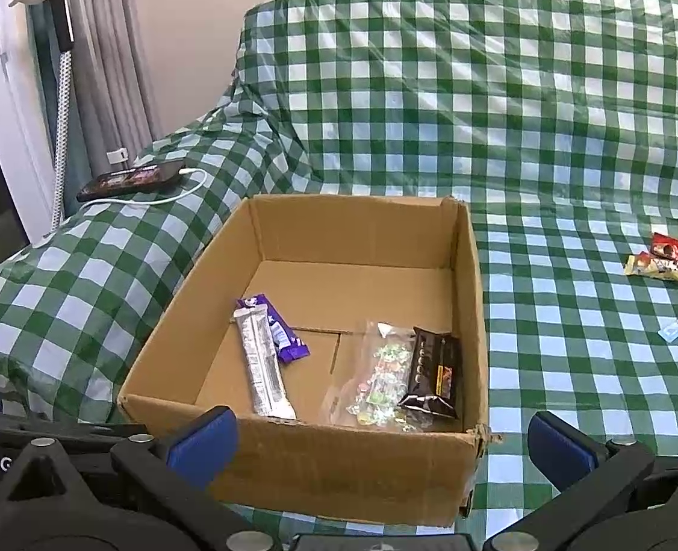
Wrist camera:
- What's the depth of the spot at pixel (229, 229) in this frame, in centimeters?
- Approx. 53.0 cm
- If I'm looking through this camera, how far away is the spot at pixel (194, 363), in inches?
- Approx. 18.3 in
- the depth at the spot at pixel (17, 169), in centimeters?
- Approx. 99.9 cm
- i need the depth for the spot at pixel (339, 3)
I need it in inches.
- Approx. 27.6 in
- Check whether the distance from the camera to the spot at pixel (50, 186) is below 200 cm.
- Yes
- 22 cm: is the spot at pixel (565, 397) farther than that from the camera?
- Yes
